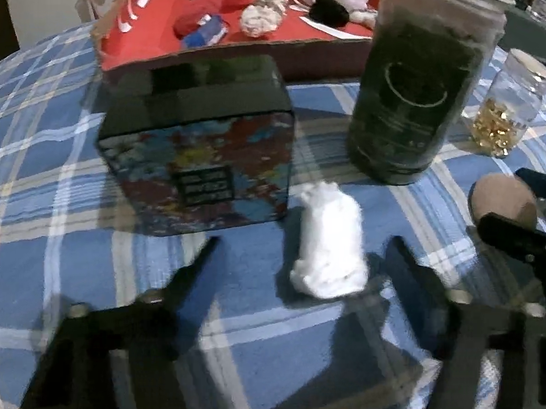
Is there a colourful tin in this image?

Yes

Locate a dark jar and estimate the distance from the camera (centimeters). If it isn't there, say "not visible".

x=424, y=71, 10.5 centimeters

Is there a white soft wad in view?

Yes

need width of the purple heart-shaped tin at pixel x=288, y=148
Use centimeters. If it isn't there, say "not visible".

not visible

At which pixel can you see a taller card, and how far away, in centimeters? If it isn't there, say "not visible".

not visible

